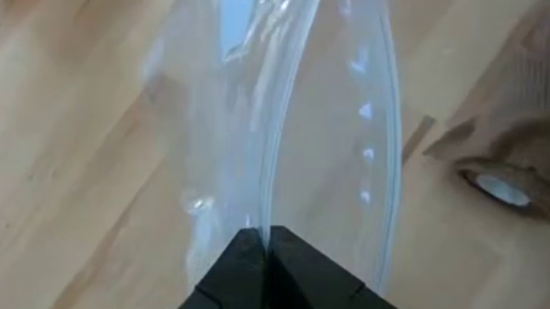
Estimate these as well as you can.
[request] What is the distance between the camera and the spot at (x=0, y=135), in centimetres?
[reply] 31.7 centimetres
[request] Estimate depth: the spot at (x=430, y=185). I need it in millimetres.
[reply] 246 millimetres
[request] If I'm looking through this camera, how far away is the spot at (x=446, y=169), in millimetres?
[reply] 247 millimetres
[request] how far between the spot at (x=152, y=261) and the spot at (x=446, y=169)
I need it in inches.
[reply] 6.5 inches
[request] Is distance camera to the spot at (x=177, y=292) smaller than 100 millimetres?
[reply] no
